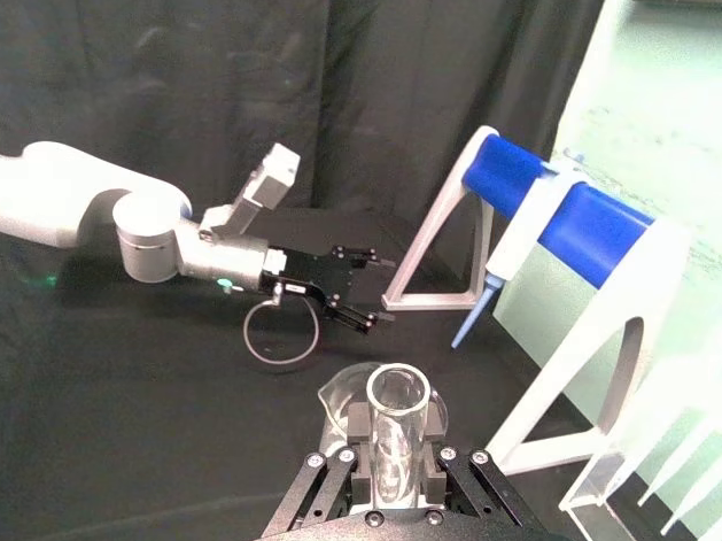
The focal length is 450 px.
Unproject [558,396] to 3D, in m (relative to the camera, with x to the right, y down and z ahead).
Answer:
(0.251, 0.161, 0.572)

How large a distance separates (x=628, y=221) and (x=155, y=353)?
487mm

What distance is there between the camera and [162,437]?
41.4 cm

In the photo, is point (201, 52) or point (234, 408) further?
point (201, 52)

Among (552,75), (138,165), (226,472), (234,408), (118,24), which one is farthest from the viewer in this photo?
(552,75)

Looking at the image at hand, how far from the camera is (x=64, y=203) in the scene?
0.427 meters

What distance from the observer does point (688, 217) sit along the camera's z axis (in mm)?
704

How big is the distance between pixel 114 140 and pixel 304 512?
806 millimetres

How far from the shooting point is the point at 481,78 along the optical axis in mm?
866

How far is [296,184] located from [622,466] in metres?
0.705

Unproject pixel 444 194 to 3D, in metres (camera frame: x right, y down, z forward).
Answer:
(0.110, -0.100, 0.598)

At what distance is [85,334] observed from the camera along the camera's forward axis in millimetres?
504

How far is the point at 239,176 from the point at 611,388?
0.696 metres

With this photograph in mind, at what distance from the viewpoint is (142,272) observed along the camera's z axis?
466 mm

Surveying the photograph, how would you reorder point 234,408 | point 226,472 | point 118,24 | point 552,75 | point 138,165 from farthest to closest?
point 552,75
point 138,165
point 118,24
point 234,408
point 226,472

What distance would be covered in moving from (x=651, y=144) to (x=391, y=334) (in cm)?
55.5

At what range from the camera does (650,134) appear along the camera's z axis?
758 millimetres

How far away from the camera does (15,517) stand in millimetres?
335

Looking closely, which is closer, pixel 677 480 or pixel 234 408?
pixel 234 408

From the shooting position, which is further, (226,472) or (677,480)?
(677,480)

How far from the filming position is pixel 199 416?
441 mm

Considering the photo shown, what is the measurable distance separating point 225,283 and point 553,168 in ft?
1.120

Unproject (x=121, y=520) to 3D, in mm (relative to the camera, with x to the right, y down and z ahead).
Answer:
(-187, 195, 346)
